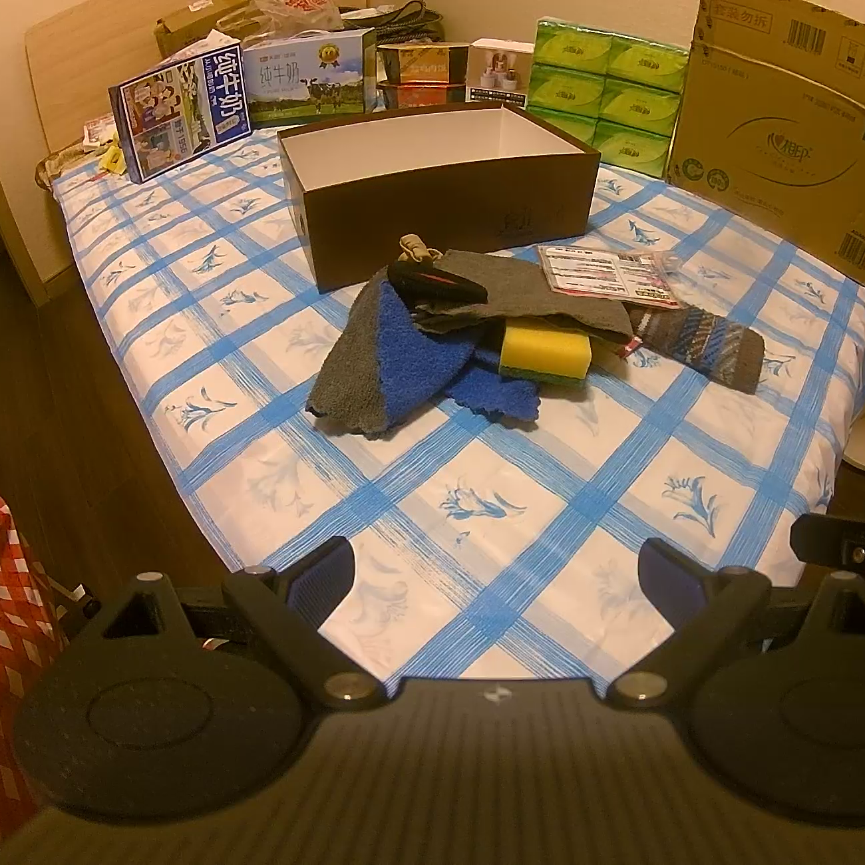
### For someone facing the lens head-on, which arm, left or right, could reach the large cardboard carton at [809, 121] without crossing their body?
Left.

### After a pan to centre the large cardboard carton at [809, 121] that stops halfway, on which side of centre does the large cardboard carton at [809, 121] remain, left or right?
Right.

